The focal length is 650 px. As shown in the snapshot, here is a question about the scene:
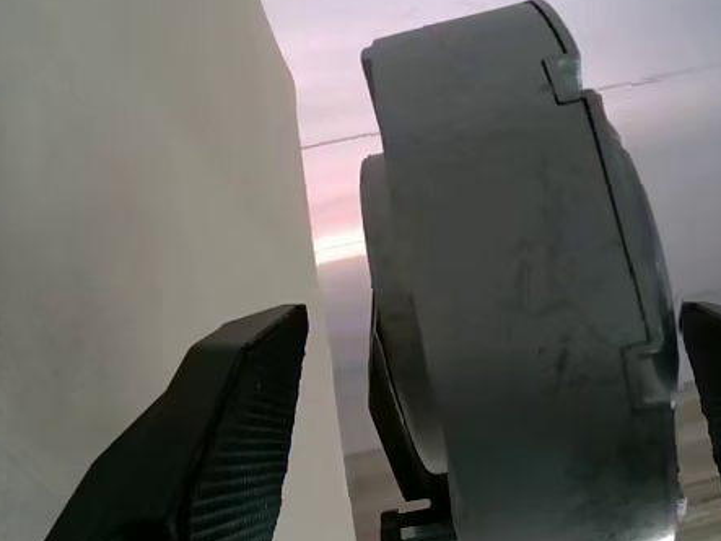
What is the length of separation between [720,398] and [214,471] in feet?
0.21

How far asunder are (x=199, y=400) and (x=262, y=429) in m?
0.01

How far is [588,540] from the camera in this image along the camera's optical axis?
8.8cm

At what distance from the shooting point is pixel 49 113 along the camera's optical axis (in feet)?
0.82

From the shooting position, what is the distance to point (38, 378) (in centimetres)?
20.7

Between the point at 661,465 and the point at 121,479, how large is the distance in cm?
6.8

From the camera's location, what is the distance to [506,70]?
0.314 feet

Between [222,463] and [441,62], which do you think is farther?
[441,62]

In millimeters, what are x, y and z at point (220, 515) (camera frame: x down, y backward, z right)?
(25, -68, -14)

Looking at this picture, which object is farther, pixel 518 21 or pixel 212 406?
pixel 518 21

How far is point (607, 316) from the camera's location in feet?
0.27

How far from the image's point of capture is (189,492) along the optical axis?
6.2 cm

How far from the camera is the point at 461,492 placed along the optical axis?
8.6cm

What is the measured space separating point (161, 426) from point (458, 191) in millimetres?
48

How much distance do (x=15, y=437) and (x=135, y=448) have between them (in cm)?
14.8

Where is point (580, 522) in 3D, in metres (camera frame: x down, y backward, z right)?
(0.036, -0.087, 0.031)

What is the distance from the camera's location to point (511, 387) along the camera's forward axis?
0.272 feet

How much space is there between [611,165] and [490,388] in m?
0.04

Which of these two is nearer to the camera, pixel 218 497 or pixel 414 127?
pixel 218 497

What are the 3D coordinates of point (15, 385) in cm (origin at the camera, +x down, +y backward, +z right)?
(3.4, -19.6, -10.1)

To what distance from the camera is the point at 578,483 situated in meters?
0.09
